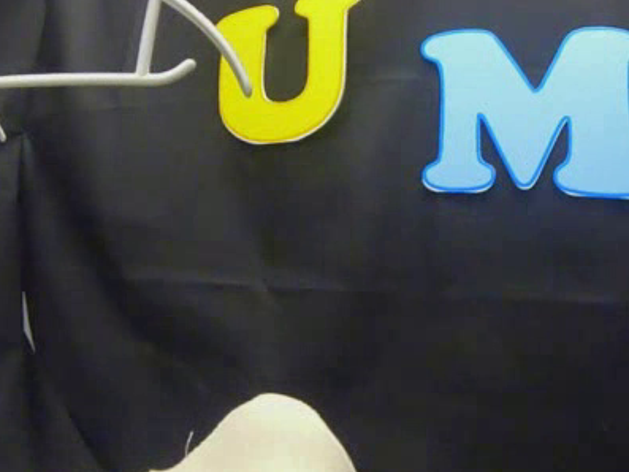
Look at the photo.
From this vantage point, how far off is the spot at (377, 309)? Tell me briefly.
The camera is 764 mm from the spot at (377, 309).

If I drew a straight line from the spot at (566, 338) to the spot at (460, 387), how long would it be? Tell me briefly.
Around 187 mm.

How far off is the spot at (365, 7) from whoever took this picture? Tell me briefly.
The camera is 755 mm from the spot at (365, 7).

From where this photo was taken, how far away is the spot at (78, 355)? Tell me briefly.
About 1029 mm.

